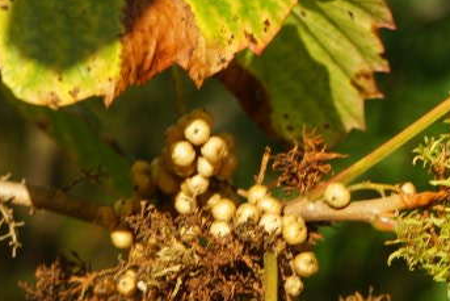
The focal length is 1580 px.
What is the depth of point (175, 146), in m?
0.301
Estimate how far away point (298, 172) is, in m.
0.303
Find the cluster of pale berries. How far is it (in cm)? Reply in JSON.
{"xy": [215, 195], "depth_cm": 30.4}
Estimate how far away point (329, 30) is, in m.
0.355
